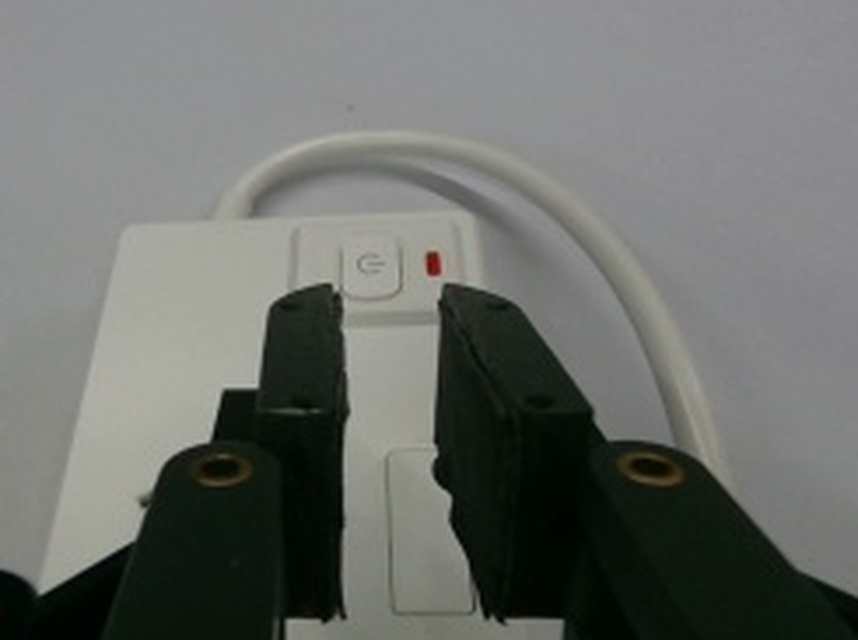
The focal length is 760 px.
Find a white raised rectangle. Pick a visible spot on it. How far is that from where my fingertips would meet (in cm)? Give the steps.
Where the fingertips would meet: at (381, 341), depth ≈ 11.2 cm
White raised rectangle: at (429, 526), depth ≈ 13.3 cm
Forward = object depth - fingertip depth = 13.3 - 11.2 = 2.1 cm
Right of the fingertips ≈ 1.0 cm
Down from the fingertips ≈ 3.4 cm
Total distance = sqrt(forward^2 + right^2 + down^2) = sqrt(2.1^2 + 1.0^2 + 3.4^2) = 4.1 cm
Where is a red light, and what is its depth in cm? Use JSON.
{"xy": [436, 260], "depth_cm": 16.6}
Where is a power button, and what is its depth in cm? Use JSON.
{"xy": [369, 264], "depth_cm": 16.7}
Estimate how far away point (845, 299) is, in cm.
18.2
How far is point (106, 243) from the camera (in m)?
0.213
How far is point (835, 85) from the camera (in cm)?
22.6
